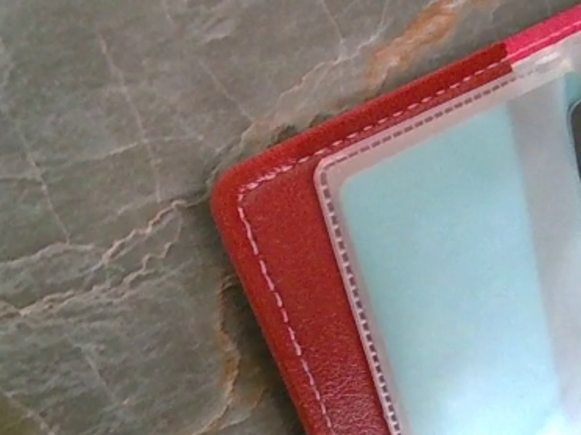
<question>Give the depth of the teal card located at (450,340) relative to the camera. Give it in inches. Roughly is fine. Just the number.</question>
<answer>4</answer>
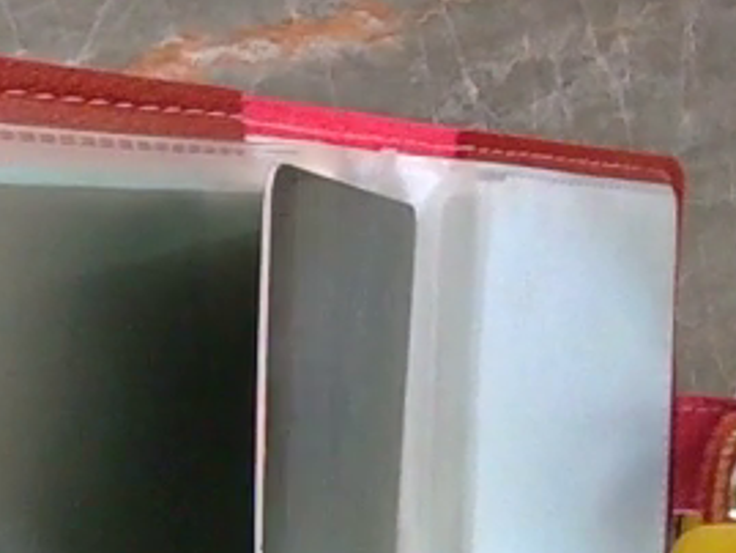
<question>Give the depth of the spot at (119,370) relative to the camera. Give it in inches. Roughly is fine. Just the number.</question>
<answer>4</answer>
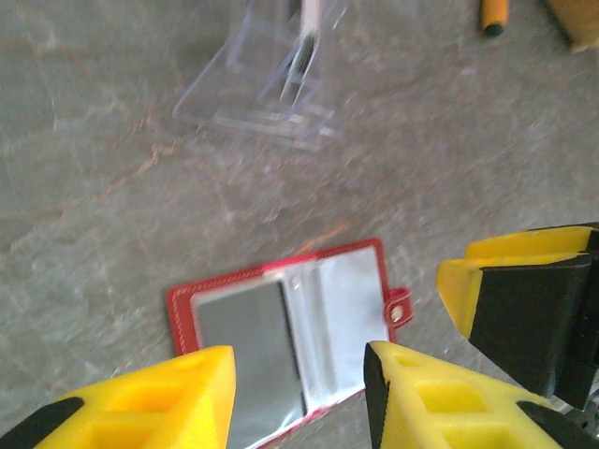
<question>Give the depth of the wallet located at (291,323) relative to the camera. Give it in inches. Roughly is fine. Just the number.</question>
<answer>9</answer>
